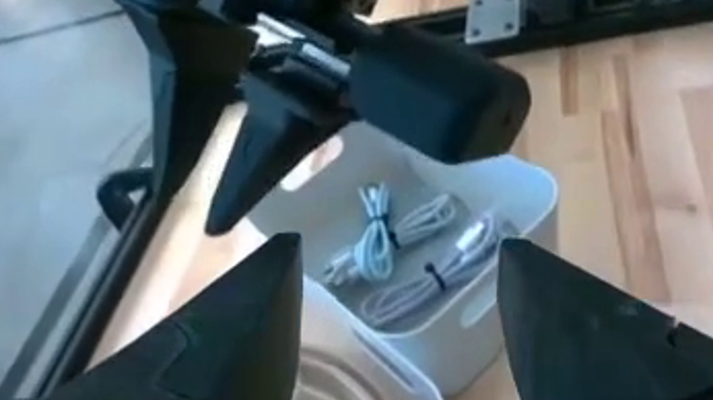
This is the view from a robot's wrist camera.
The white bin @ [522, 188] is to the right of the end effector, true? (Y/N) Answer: Y
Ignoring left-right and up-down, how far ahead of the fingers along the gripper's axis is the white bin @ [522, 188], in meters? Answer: Close to 0.286 m.
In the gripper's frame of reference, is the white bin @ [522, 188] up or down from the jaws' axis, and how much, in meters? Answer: Move 0.110 m down.
